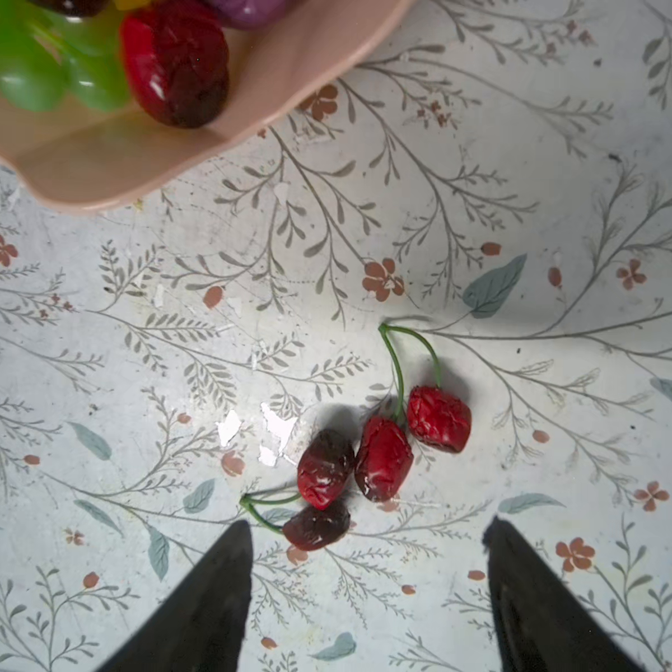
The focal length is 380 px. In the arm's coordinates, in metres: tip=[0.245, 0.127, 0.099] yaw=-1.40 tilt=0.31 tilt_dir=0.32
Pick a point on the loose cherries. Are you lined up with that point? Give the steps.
Loose cherries: pixel (382, 456)
Going straight down, the gripper lands at: (377, 419)
Offset right in the picture ≈ 0.002 m
Offset up in the picture ≈ -0.013 m
Picture right, in the arm's axes = (cos(yaw), sin(yaw)) = (cos(-1.40), sin(-1.40)) = (0.170, -0.985)
Picture up, in the arm's axes = (-sin(yaw), cos(yaw)) = (0.985, 0.170)
Move = offset right × picture right + offset up × picture up = 0.002 × (0.170, -0.985) + (-0.013) × (0.985, 0.170) = (-0.012, -0.004) m
Goal = tip + move = (0.245, 0.127) + (-0.012, -0.004) = (0.233, 0.123) m
Length of the move = √((-0.012)² + (-0.004)²) = 0.013 m
Lined up (within 0.02 m)? 0.013 < 0.02, so yes
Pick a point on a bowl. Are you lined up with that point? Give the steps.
Bowl: pixel (59, 169)
Going straight down, the gripper lands at: (377, 419)
Offset right in the picture ≈ -0.094 m
Offset up in the picture ≈ 0.090 m
Picture right, in the arm's axes = (cos(yaw), sin(yaw)) = (cos(-1.40), sin(-1.40)) = (0.170, -0.985)
Picture up, in the arm's axes = (-sin(yaw), cos(yaw)) = (0.985, 0.170)
Move = offset right × picture right + offset up × picture up = -0.094 × (0.170, -0.985) + 0.090 × (0.985, 0.170) = (0.073, 0.108) m
Goal = tip + move = (0.245, 0.127) + (0.073, 0.108) = (0.318, 0.235) m
Length of the move = √(0.073² + 0.108²) = 0.130 m
Lined up (within 0.02 m)? 0.130 ≥ 0.02, so no
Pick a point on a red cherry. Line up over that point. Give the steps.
Red cherry: pixel (176, 64)
Going straight down, the gripper lands at: (377, 419)
Offset right in the picture ≈ -0.052 m
Offset up in the picture ≈ 0.115 m
Picture right, in the arm's axes = (cos(yaw), sin(yaw)) = (cos(-1.40), sin(-1.40)) = (0.170, -0.985)
Picture up, in the arm's axes = (-sin(yaw), cos(yaw)) = (0.985, 0.170)
Move = offset right × picture right + offset up × picture up = -0.052 × (0.170, -0.985) + 0.115 × (0.985, 0.170) = (0.104, 0.071) m
Goal = tip + move = (0.245, 0.127) + (0.104, 0.071) = (0.349, 0.198) m
Length of the move = √(0.104² + 0.071²) = 0.126 m
Lined up already (within 0.02 m)? 0.126 ≥ 0.02, so no
